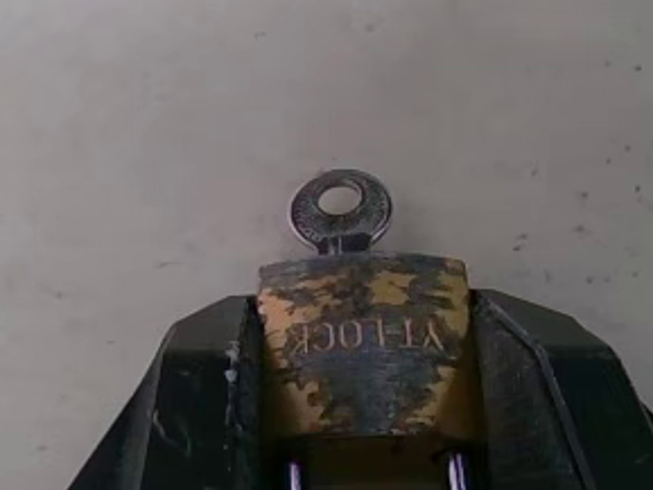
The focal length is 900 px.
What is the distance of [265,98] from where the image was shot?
5.03 inches

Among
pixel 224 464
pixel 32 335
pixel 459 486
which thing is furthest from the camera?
pixel 32 335

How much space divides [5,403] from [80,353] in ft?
0.034

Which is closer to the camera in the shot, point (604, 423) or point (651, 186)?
point (604, 423)

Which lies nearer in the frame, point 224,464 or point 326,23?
point 224,464

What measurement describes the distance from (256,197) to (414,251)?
0.87 inches

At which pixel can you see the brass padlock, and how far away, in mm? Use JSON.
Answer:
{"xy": [369, 355], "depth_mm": 90}

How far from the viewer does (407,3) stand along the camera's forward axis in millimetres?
136

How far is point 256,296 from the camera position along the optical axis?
0.096 m

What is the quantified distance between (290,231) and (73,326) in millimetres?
29

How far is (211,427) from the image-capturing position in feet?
0.229

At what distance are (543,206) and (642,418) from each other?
0.049 m

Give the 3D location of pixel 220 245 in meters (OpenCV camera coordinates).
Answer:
(-0.014, 0.000, 0.114)

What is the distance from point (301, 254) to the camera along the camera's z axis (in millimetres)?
112

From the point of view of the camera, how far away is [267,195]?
0.386ft

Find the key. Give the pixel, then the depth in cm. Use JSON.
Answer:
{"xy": [340, 206], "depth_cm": 11.5}

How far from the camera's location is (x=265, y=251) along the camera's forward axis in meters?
0.113

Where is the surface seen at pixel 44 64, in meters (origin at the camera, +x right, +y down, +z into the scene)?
(-0.043, -0.028, 0.134)

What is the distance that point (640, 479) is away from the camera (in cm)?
6.6
